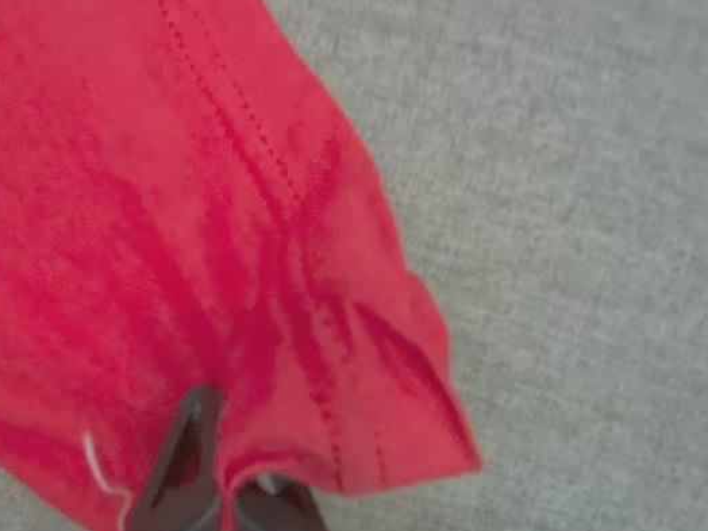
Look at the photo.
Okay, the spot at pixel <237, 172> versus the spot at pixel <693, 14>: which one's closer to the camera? The spot at pixel <237, 172>.
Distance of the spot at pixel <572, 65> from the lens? 135 millimeters.
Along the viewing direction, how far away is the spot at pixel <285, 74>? 123 millimeters.
